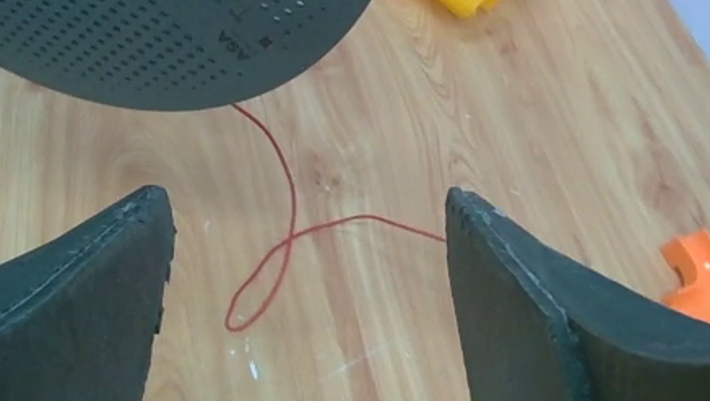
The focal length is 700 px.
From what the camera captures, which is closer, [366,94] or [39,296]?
[39,296]

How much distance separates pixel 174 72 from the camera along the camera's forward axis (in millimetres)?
202

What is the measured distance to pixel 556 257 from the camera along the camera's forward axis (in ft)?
0.340

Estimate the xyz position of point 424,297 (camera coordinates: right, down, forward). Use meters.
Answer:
(0.039, 0.053, 0.400)

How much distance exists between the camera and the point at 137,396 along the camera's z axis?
0.123 meters

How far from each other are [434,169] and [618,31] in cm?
29.3

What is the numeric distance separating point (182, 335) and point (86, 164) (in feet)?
0.343

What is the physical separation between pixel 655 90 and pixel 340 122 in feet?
1.028

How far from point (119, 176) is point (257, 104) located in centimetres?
10.0

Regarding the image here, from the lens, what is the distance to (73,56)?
0.210m

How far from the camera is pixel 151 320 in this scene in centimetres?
13.1

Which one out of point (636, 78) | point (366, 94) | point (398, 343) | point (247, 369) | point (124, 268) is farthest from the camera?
point (636, 78)

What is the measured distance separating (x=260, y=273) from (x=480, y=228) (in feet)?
0.858

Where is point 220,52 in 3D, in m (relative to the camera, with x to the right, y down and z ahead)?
(-0.038, -0.041, 0.190)

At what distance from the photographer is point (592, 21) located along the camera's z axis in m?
0.621

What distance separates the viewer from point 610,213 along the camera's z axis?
1.624 feet

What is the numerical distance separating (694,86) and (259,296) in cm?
46.9

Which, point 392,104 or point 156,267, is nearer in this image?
point 156,267

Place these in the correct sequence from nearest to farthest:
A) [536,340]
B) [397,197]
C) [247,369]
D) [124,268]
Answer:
[536,340], [124,268], [247,369], [397,197]

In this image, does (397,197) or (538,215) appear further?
(538,215)

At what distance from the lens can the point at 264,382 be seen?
341 mm

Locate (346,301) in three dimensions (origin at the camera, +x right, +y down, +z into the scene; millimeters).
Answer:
(-5, 53, 380)

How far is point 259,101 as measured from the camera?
43.0 cm
